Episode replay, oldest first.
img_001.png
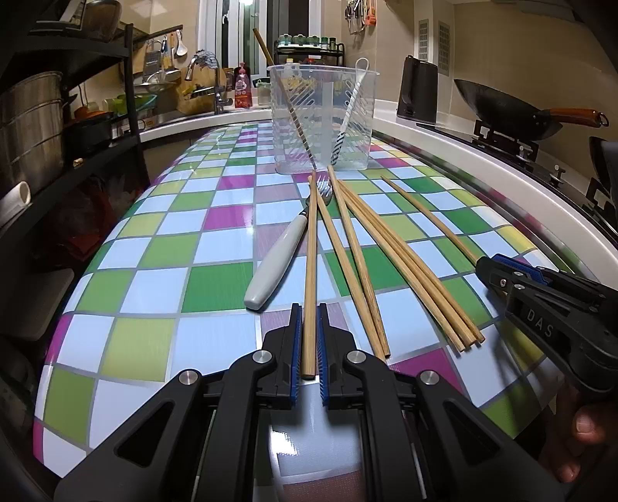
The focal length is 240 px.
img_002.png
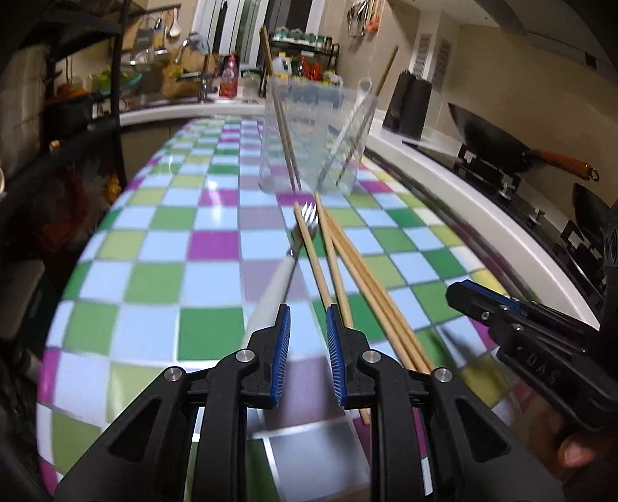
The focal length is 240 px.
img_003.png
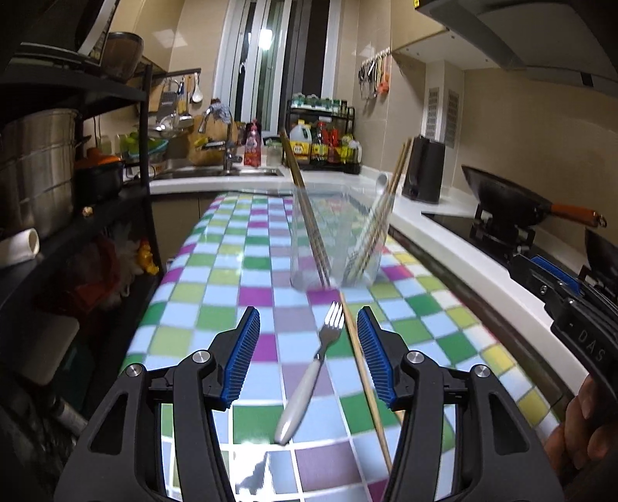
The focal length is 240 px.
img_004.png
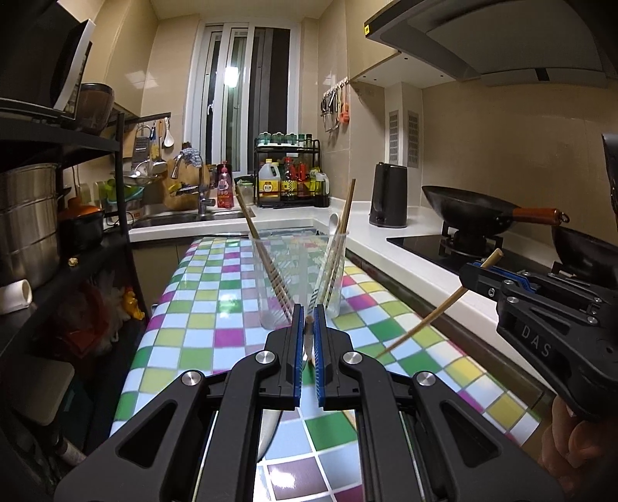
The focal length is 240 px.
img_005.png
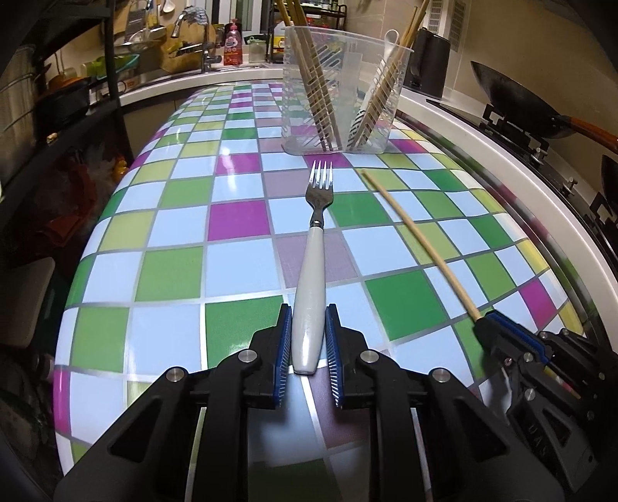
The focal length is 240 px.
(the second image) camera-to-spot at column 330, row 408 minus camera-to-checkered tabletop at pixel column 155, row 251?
-68 millimeters
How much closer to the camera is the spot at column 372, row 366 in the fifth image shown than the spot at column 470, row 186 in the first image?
250 millimeters
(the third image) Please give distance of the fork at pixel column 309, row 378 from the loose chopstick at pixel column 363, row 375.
58 millimeters
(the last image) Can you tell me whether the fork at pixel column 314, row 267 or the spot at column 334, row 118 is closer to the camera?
The fork at pixel column 314, row 267
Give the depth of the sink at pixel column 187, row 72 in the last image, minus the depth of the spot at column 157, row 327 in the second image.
712 millimeters
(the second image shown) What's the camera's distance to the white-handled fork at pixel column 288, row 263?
204 millimeters
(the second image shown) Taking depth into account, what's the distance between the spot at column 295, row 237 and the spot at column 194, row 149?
327 millimeters
